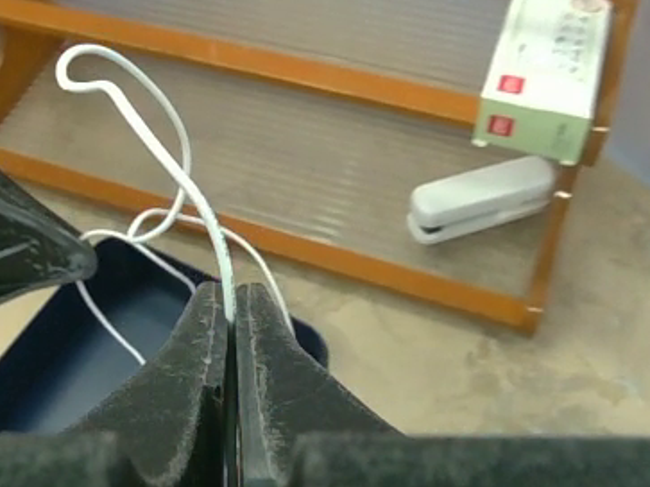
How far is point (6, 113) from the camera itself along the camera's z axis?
676 mm

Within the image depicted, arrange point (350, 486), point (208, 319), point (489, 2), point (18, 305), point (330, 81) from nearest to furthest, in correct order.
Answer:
1. point (350, 486)
2. point (208, 319)
3. point (330, 81)
4. point (489, 2)
5. point (18, 305)

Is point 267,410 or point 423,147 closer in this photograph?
point 267,410

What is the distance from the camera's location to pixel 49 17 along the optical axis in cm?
51.7

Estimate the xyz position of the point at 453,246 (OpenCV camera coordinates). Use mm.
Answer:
(94, 2, 593)

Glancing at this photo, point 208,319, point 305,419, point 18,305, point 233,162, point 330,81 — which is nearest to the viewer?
point 305,419

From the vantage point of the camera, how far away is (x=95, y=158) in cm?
64.9

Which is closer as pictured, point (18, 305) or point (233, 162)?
point (18, 305)

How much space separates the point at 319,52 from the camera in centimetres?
50.9

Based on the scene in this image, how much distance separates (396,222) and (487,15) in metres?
0.17

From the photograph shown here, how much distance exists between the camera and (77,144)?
0.66 meters

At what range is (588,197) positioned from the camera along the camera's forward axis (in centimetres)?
62.0

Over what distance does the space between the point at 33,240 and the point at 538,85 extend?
0.889ft

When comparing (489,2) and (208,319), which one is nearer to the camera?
(208,319)

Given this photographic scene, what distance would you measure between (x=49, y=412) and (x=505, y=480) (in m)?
0.54

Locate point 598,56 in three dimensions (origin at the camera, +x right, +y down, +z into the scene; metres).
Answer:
(0.147, -0.102, 0.435)

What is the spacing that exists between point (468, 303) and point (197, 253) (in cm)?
20.4

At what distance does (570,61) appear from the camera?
43.0 cm

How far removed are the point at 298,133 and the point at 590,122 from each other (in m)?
0.30

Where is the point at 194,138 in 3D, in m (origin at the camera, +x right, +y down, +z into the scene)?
(-0.113, -0.090, 0.659)

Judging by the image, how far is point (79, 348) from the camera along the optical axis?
549 mm

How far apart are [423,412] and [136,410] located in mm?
458

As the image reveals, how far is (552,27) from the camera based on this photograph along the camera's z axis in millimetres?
449
